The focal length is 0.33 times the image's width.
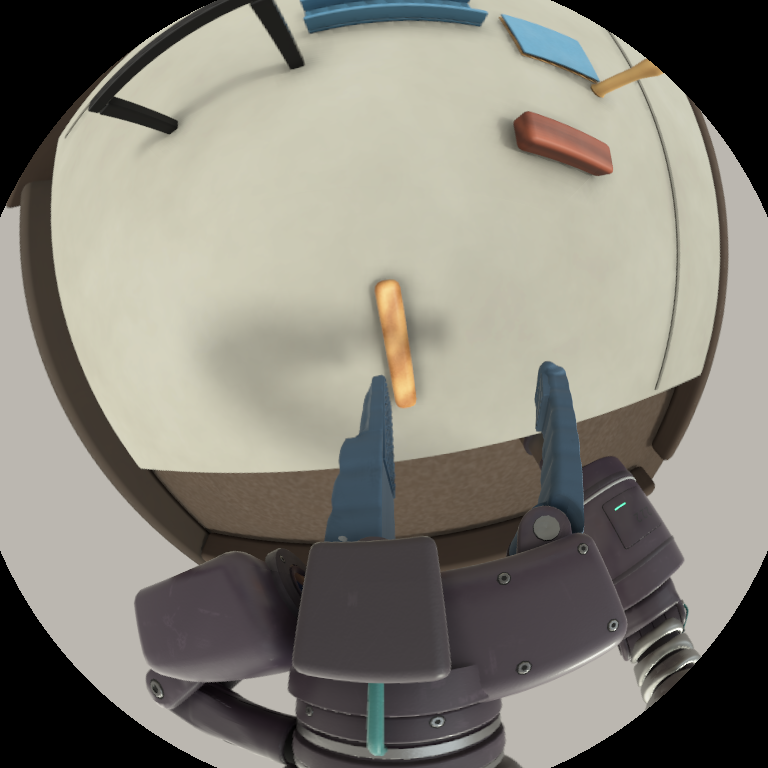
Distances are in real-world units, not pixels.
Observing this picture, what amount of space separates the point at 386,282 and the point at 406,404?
0.14 meters

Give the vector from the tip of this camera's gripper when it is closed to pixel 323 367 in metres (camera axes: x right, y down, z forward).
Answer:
(-0.075, -0.027, 0.088)

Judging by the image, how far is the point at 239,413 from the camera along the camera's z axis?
324 mm

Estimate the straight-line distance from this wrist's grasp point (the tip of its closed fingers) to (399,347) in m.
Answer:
0.07

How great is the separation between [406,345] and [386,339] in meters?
0.02

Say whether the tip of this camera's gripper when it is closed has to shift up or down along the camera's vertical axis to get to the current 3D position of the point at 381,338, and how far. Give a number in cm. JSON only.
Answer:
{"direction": "up", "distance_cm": 5.8}

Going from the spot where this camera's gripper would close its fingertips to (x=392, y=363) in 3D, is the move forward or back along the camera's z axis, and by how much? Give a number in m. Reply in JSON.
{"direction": "forward", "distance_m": 0.065}

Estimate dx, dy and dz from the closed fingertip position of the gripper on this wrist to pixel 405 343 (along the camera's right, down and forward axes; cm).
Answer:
(1.8, -4.9, 5.5)

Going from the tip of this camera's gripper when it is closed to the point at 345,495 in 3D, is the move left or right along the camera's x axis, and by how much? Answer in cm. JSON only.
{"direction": "left", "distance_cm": 2.0}

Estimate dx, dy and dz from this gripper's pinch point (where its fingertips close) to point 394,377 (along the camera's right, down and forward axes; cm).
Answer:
(0.7, -1.5, 7.4)

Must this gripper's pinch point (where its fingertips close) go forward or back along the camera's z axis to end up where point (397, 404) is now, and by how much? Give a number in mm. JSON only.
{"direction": "forward", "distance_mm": 93}

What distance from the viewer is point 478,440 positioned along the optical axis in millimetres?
349

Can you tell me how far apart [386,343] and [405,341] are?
2.0cm

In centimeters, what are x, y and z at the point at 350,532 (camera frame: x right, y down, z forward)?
(-1.2, 5.5, 8.2)

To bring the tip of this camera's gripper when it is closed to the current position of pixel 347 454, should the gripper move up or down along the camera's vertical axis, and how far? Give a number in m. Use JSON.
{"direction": "down", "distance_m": 0.027}

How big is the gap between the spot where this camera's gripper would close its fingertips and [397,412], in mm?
123

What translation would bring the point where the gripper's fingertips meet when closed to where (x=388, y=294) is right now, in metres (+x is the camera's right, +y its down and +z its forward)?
(0.000, -0.094, 0.029)

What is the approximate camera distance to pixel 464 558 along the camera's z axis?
65.39 inches

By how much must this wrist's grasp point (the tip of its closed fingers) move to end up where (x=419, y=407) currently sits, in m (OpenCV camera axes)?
(0.041, 0.022, 0.116)

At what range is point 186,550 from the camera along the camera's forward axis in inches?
67.14
